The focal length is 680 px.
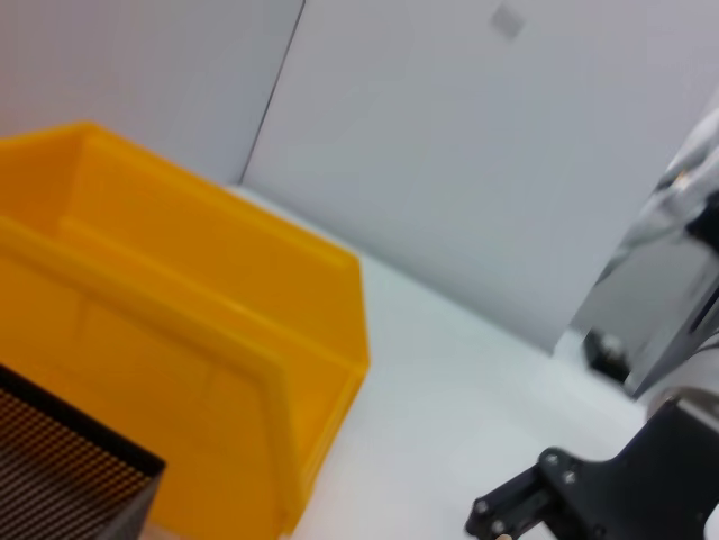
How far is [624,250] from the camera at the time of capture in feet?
5.756

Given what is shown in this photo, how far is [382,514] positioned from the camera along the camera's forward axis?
0.403m

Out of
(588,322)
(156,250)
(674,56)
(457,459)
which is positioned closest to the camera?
(156,250)

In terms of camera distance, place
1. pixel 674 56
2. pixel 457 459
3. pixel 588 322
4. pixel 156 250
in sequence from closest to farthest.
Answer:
pixel 156 250 < pixel 457 459 < pixel 674 56 < pixel 588 322

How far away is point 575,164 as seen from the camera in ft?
2.245

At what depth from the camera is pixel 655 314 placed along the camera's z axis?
2198 millimetres

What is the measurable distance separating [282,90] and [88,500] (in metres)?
0.590

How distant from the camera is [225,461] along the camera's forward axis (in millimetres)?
304

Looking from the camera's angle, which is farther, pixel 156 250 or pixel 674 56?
pixel 674 56

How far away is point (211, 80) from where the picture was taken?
0.620 meters

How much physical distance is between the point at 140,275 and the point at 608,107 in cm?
47.2

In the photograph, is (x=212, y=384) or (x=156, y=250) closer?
(x=212, y=384)

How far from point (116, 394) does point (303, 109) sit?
0.503 meters

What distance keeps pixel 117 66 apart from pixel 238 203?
0.555ft

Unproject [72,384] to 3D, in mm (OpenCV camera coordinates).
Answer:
(-125, 50, 309)

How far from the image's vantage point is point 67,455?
0.227 metres

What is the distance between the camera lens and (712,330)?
1810 millimetres

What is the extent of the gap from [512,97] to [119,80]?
0.377m

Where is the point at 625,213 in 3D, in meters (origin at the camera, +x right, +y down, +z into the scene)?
(0.272, -0.060, 0.687)

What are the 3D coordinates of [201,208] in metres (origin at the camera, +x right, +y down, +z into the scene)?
(-0.088, -0.038, 0.402)

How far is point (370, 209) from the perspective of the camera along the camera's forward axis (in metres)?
0.759

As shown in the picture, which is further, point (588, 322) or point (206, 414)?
point (588, 322)

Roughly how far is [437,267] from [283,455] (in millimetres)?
486
